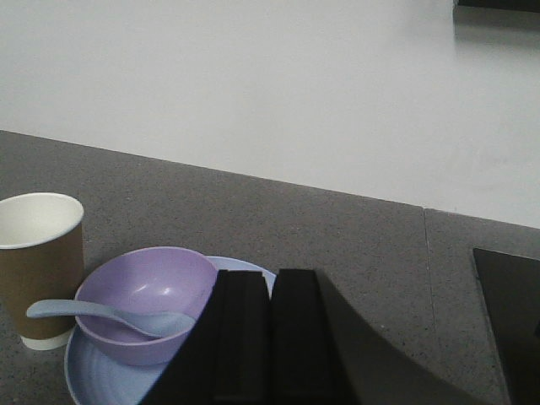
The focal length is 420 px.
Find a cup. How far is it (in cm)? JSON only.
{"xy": [42, 263], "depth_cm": 35.1}
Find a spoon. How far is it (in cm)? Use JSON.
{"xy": [162, 324], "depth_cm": 41.8}
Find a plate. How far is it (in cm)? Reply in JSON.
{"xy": [98, 380], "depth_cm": 36.1}
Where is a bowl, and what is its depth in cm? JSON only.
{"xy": [162, 278], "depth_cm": 45.1}
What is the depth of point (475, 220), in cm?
66.3
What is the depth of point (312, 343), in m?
0.084
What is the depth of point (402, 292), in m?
0.499
